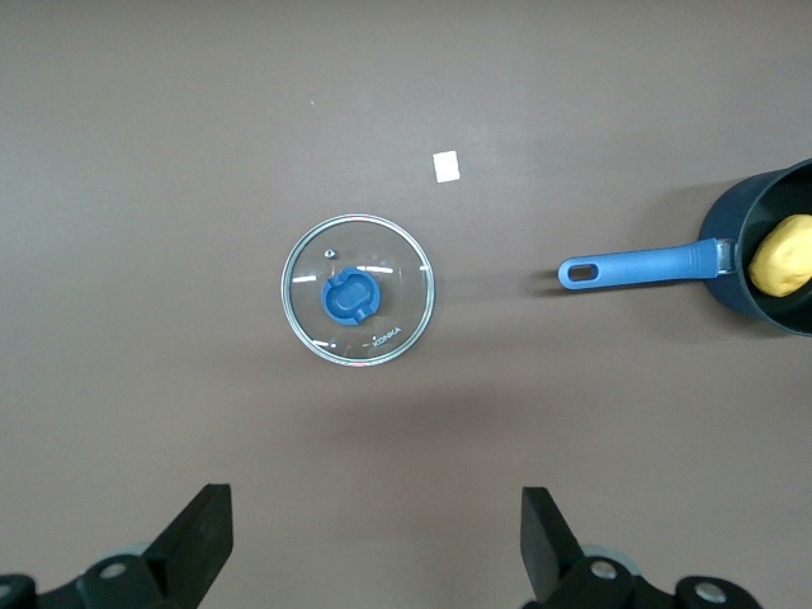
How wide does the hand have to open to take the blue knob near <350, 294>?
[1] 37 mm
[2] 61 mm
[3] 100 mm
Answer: 2
